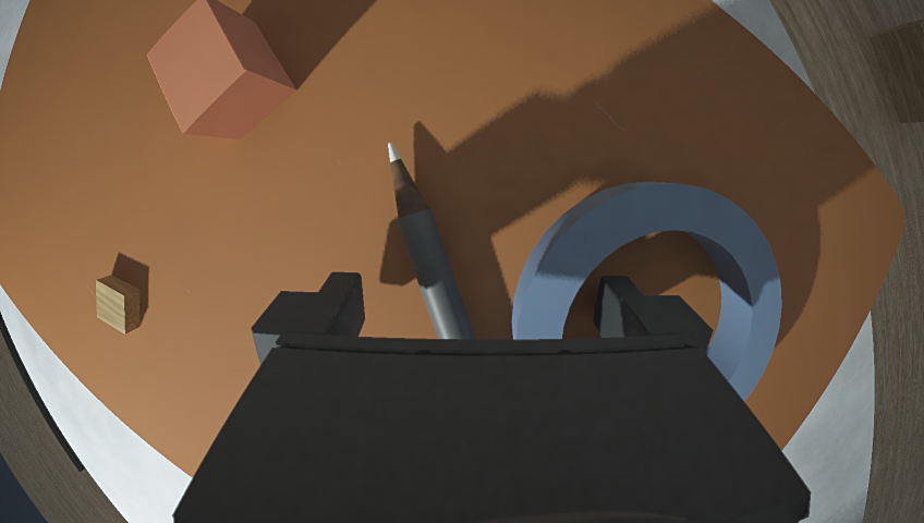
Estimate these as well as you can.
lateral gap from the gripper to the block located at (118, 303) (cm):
left by 18.0
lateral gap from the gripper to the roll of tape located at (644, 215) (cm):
right by 5.1
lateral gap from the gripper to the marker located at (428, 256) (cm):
left by 1.9
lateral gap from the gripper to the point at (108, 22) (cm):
left by 20.0
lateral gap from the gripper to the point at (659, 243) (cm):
right by 7.0
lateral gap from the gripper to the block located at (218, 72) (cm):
left by 8.5
